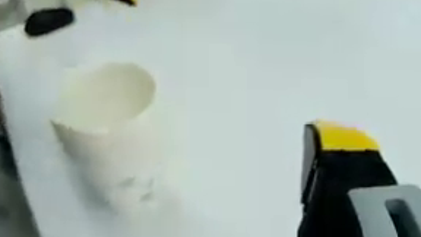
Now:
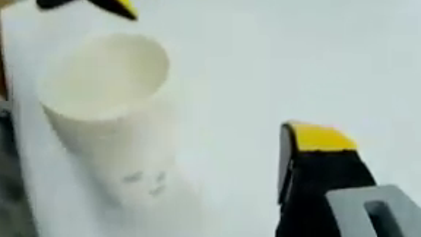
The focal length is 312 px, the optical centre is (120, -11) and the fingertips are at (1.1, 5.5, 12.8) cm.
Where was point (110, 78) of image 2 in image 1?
[107, 100]
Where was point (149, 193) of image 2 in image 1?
[141, 200]
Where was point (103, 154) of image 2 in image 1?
[99, 163]
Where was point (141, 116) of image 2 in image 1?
[136, 130]
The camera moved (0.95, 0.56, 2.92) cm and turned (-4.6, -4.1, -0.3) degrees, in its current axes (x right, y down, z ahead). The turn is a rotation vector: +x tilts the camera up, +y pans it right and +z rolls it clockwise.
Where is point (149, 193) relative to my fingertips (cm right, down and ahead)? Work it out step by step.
In image 1: (141, 200)
Lens distortion: too large to triangulate
Depth ≈ 17.3 cm
Right of the camera ≈ 2.0 cm
Down from the camera ≈ 13.5 cm
From the fingertips = (right, down, depth) - fingertips = (2.0, 13.5, 17.3) - (1.1, 5.5, 12.8) = (0.9, 8.0, 4.5) cm
Between the fingers? no
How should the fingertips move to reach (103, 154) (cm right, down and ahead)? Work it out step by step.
In image 1: (99, 163)
Lens distortion: too large to triangulate
Depth ≈ 14.0 cm
Right of the camera ≈ -0.9 cm
Down from the camera ≈ 8.2 cm
From the fingertips = (right, down, depth) - fingertips = (-0.9, 8.2, 14.0) - (1.1, 5.5, 12.8) = (-2.0, 2.7, 1.2) cm
Between the fingers? no
